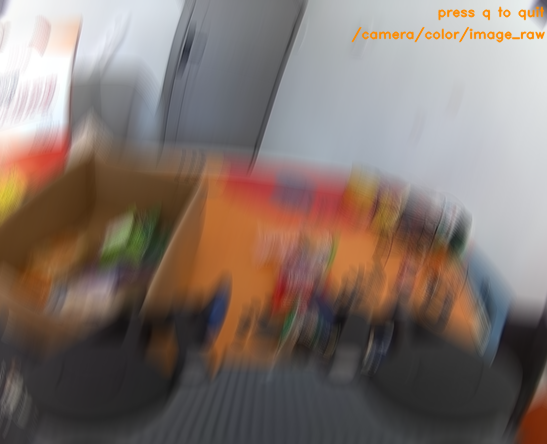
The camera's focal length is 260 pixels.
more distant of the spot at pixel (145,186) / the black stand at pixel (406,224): black stand at pixel (406,224)
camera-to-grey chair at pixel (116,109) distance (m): 0.707
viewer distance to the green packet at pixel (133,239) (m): 0.223
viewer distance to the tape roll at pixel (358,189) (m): 0.572
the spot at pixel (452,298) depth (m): 0.387
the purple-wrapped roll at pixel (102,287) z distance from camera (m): 0.132
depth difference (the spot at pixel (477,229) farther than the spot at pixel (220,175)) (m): 0.109
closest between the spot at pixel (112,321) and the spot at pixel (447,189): spot at pixel (112,321)
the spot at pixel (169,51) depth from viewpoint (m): 1.327
